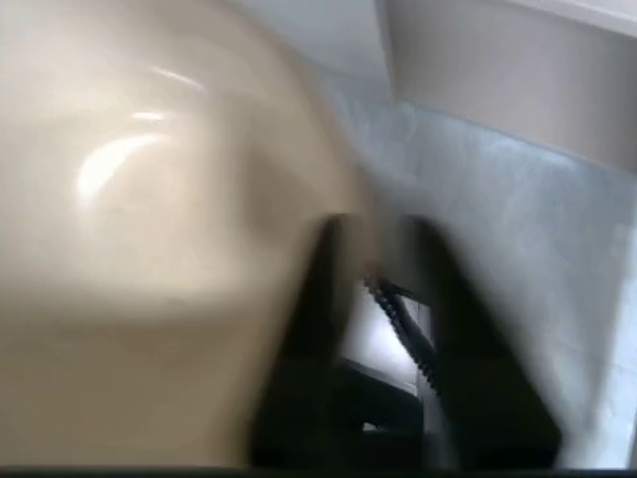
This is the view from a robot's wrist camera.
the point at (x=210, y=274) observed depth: 17.0 cm
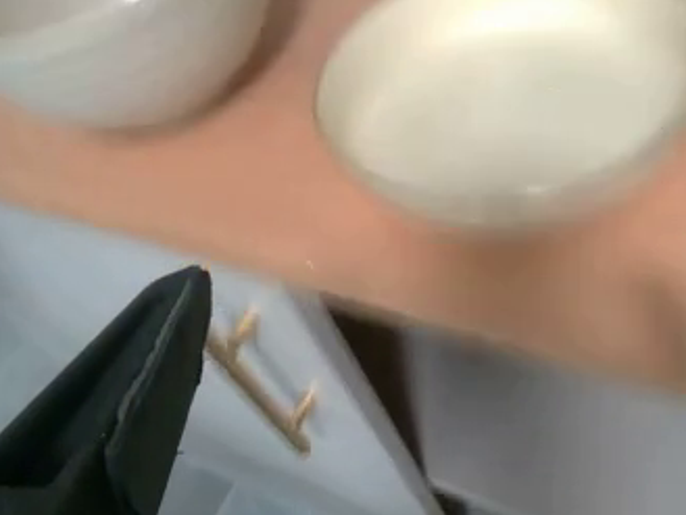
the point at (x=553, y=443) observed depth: 48.9 cm
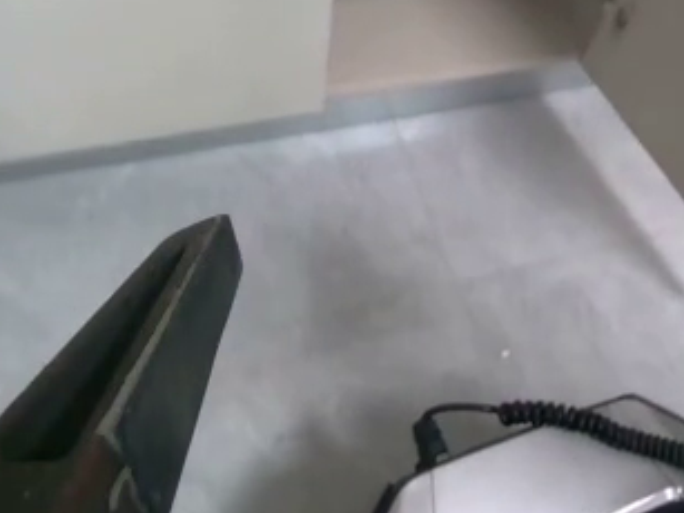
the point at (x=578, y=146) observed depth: 92.9 cm
